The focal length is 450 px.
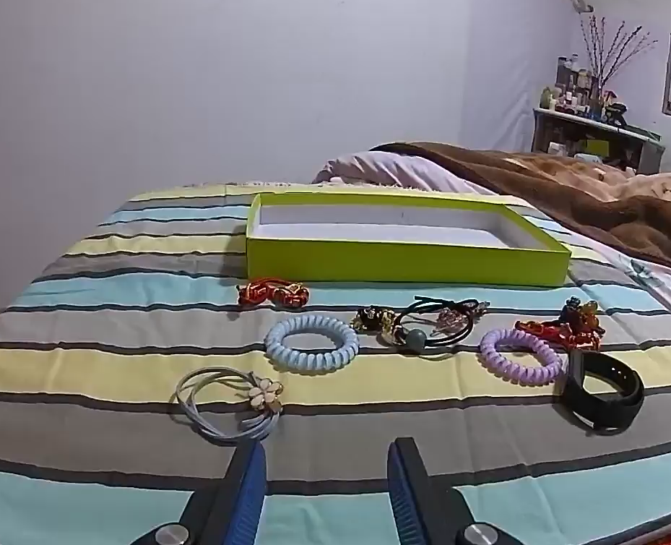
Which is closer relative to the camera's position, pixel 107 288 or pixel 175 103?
pixel 107 288

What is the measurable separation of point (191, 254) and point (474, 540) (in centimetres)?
36.4

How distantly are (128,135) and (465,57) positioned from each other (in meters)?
1.538

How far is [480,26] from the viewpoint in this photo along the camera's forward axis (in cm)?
187.7

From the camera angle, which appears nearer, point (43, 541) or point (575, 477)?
point (43, 541)

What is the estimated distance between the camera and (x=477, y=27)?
6.114ft

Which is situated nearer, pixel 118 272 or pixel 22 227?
pixel 118 272

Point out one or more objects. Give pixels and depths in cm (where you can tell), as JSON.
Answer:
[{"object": "cluttered shelf", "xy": [596, 119], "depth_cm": 223.7}, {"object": "lime-green open box", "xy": [394, 256], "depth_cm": 34.1}, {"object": "blue coil tie", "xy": [312, 341]}, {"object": "bead", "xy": [416, 340], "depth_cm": 26.1}, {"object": "purple coil tie", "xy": [524, 358]}, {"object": "flower hair band", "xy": [235, 405]}]

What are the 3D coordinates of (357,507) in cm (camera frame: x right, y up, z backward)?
(0.9, -9.1, -15.6)

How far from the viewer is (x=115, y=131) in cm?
120.6

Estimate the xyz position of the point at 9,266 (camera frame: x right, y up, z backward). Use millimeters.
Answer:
(-1030, 58, -1132)

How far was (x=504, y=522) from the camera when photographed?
5.81 inches

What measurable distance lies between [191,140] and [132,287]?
3.848 ft

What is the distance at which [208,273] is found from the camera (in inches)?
13.83

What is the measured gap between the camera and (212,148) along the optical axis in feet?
4.636

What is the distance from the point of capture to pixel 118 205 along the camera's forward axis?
4.243 ft

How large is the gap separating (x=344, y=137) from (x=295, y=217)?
1.311 m

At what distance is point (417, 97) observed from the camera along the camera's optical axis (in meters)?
1.829
